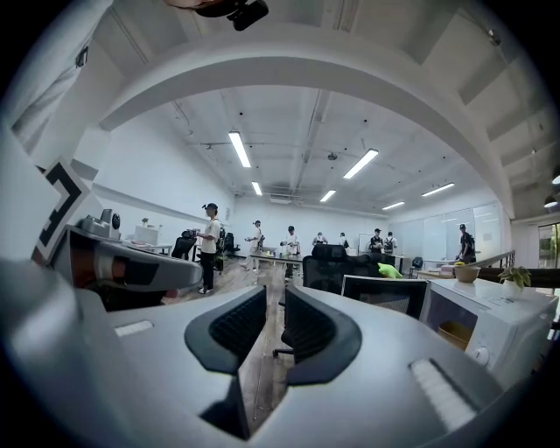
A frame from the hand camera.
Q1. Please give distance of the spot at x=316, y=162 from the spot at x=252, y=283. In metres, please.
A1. about 3.72 m

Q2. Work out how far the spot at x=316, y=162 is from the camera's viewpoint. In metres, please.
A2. about 3.63 m

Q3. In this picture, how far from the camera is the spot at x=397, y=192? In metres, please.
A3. about 4.26 m

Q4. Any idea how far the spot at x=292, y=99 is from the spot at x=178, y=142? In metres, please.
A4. about 2.55 m

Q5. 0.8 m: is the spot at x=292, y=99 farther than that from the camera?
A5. yep

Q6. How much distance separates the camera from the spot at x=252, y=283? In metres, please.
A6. about 2.98 m

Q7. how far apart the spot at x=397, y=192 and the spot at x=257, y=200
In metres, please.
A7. about 5.96 m

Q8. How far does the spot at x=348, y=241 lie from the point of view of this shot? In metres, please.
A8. about 5.21 m

